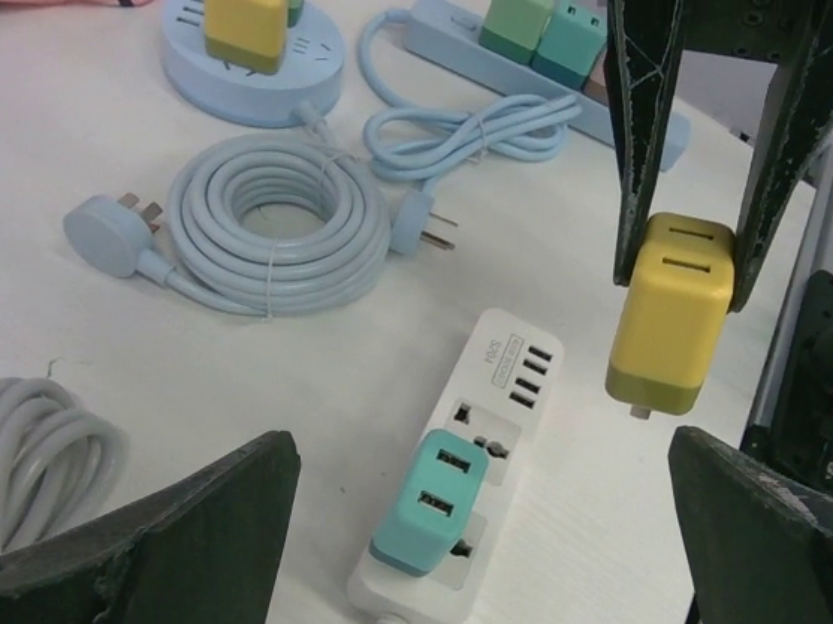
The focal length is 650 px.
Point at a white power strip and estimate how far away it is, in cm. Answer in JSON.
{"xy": [492, 403], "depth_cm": 30.8}
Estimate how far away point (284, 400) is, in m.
0.307
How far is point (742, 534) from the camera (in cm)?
10.6
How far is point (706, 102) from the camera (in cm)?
63.1
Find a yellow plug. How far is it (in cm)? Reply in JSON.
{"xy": [681, 277], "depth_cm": 16.4}
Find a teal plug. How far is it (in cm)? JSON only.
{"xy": [426, 520], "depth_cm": 21.7}
